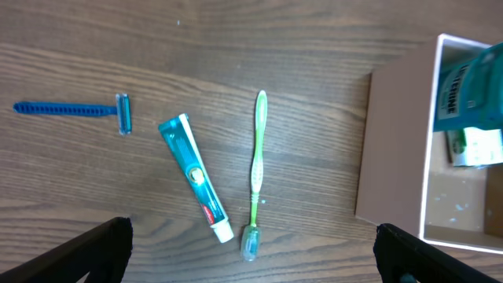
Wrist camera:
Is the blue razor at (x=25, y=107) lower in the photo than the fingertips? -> no
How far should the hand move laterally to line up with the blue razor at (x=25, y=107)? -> left 237 millimeters
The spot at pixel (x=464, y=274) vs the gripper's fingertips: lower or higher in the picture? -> lower
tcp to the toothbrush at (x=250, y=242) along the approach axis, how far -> 130 millimeters
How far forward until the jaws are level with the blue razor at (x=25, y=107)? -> 182 millimeters
